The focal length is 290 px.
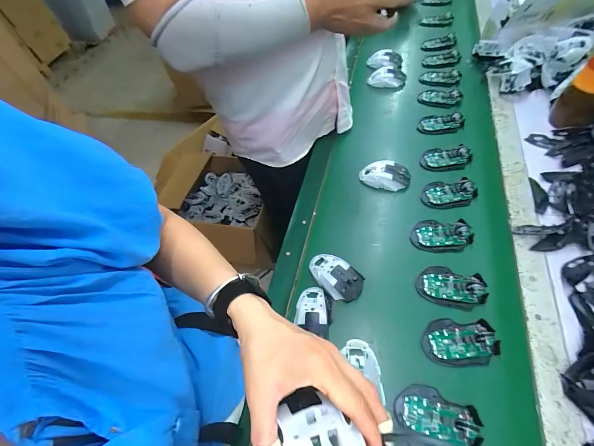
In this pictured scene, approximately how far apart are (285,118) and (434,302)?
49.5 cm

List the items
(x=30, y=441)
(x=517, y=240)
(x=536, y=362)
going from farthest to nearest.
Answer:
(x=517, y=240), (x=536, y=362), (x=30, y=441)

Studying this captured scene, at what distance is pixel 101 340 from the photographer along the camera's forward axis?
0.616 feet

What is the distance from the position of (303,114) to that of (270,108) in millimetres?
90

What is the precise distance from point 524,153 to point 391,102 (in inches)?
14.93

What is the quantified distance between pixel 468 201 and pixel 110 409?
68.3 centimetres

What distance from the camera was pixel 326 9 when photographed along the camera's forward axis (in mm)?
563

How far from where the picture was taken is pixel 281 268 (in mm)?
601

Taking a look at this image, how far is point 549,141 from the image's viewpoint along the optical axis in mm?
685

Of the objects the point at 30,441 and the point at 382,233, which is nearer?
the point at 30,441

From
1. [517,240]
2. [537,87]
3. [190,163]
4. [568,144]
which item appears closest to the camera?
[517,240]

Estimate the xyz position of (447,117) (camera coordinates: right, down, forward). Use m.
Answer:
(0.404, -0.284, 0.765)

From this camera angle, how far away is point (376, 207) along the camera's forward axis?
0.66 m

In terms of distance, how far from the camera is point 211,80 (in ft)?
1.95

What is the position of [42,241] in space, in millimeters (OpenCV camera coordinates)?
(-148, 11, 166)

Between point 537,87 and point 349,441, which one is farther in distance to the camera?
point 537,87

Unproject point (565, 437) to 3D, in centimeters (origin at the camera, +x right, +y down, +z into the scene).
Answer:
(37.4, 29.8, 39.6)

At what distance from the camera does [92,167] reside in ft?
0.72

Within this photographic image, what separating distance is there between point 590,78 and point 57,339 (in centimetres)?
102.2

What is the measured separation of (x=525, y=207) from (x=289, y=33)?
589 millimetres

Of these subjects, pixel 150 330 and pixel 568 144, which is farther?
pixel 568 144

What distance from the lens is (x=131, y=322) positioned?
0.21m

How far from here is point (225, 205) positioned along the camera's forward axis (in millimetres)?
1334
